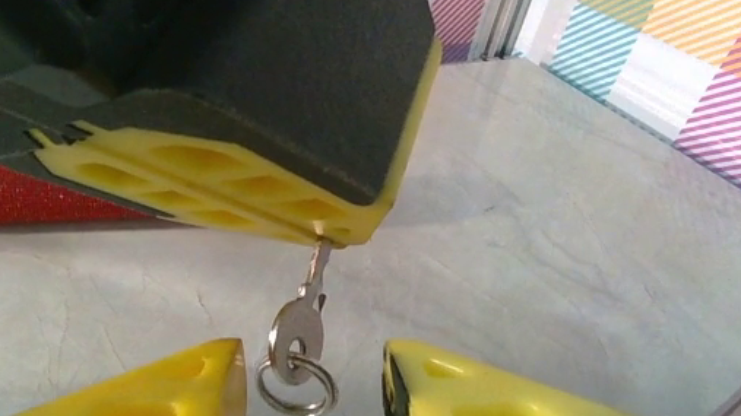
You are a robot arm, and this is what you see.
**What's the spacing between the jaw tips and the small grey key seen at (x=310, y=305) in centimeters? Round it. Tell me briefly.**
Approximately 1 centimetre.

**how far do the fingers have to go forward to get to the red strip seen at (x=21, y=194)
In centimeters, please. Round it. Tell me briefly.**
I'd say 23 centimetres.

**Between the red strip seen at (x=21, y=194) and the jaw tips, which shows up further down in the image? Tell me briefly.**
The jaw tips are further down in the image.

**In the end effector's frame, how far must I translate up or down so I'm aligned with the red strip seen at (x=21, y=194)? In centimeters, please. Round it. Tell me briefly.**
The gripper should go 10 centimetres down.

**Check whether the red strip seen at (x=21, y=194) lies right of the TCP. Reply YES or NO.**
NO

